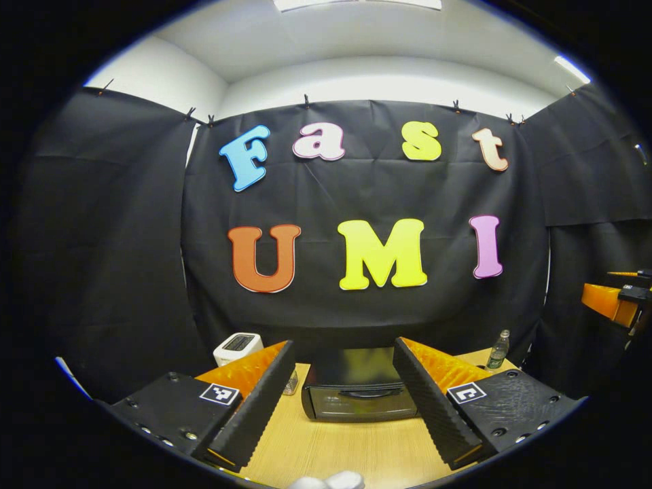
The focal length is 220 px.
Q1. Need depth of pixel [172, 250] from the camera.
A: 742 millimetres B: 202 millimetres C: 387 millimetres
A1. A: 742 millimetres

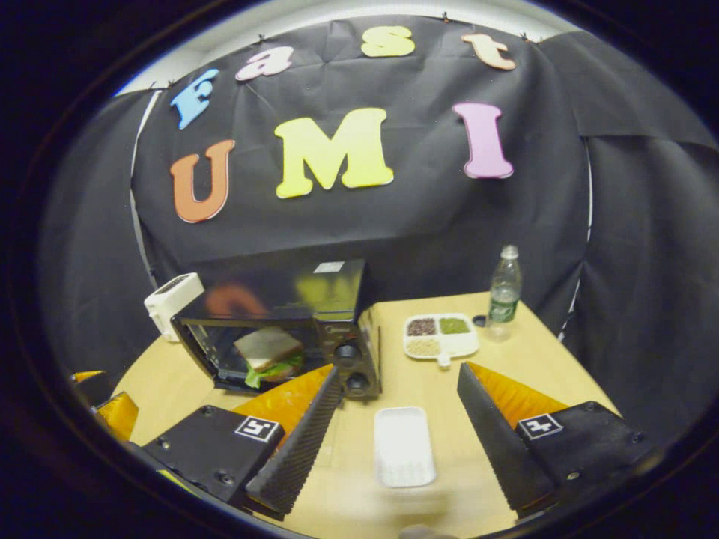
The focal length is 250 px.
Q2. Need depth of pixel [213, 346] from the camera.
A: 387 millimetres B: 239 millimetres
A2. A: 387 millimetres

